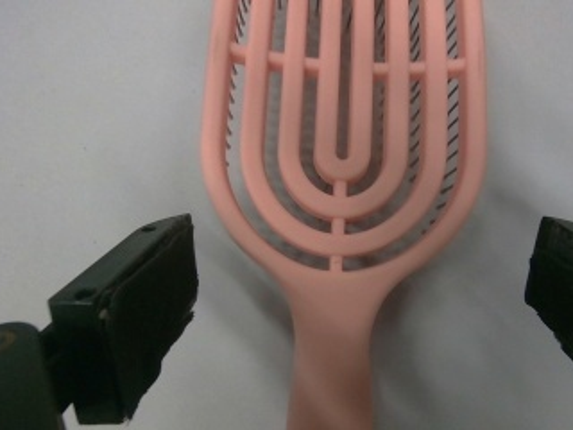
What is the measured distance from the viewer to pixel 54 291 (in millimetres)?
133

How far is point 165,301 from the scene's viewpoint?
0.079 metres

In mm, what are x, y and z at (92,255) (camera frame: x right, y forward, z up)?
(-63, 134, -13)

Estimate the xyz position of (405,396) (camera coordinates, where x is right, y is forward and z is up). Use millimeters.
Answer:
(37, 119, -57)

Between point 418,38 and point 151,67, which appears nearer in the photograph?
point 418,38

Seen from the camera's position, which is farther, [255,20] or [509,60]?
[509,60]

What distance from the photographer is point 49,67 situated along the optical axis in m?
0.146

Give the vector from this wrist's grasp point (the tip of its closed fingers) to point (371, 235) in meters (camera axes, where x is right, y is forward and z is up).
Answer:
(0.003, -0.012, 0.001)

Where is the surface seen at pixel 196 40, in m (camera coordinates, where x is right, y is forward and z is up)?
(-0.032, 0.143, 0.063)

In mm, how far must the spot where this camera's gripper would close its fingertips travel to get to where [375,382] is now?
48

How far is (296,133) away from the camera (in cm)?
10.2

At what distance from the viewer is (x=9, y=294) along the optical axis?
0.439ft

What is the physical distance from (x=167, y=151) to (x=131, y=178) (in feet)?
0.049

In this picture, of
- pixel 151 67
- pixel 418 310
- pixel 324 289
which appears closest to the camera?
pixel 324 289

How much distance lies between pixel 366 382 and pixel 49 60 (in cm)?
15.2

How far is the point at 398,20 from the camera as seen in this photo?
103 mm

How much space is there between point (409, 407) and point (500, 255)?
0.188ft

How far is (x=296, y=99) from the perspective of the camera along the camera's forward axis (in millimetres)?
103

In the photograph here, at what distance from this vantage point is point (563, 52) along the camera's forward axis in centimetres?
13.3

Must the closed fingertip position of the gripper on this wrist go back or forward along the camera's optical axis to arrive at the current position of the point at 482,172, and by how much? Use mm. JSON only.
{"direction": "back", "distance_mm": 17}

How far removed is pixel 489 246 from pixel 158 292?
0.103 metres

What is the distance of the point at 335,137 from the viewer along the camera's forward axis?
0.101 m

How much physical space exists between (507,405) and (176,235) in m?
0.112

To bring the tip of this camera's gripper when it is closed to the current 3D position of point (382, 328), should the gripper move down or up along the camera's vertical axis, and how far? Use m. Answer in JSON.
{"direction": "down", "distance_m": 0.030}

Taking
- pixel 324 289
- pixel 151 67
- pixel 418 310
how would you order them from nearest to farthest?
pixel 324 289 < pixel 418 310 < pixel 151 67

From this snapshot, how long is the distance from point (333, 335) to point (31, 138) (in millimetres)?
123
